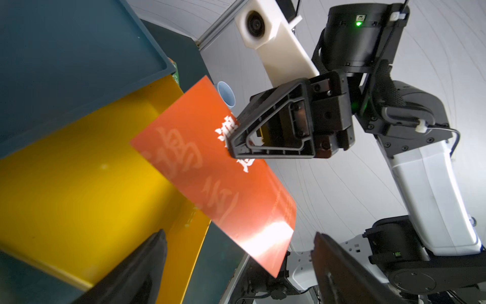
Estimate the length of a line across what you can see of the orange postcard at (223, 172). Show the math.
Actual span ≈ 13.5 cm
Endpoints: (167, 109), (288, 245)
Span in pixels = √((288 − 167)² + (245 − 109)²) = 182 px
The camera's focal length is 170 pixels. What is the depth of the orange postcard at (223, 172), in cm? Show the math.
Depth = focal length × actual span ÷ span in pixels = 170 × 13.5 ÷ 182 = 12.6 cm
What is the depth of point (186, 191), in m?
0.101
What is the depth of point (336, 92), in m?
0.133
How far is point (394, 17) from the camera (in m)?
0.143
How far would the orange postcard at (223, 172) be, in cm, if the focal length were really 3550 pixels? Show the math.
Depth = focal length × actual span ÷ span in pixels = 3550 × 13.5 ÷ 182 = 263.3 cm
